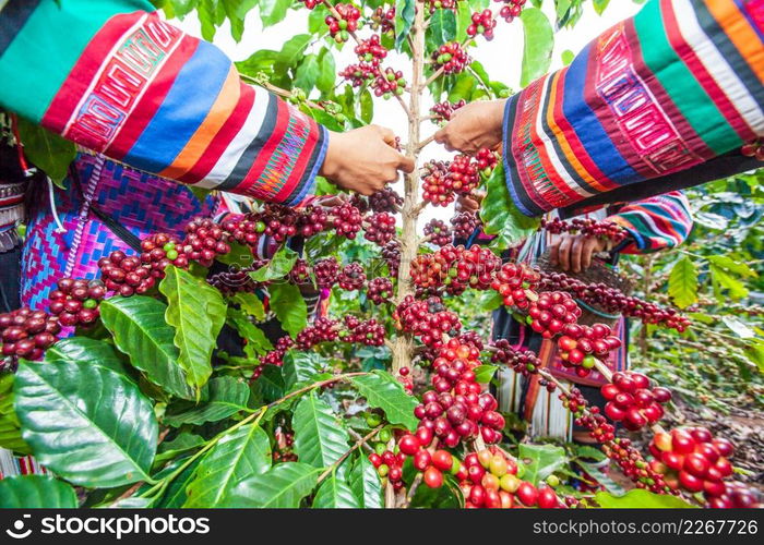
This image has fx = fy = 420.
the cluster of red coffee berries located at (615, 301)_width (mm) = 37
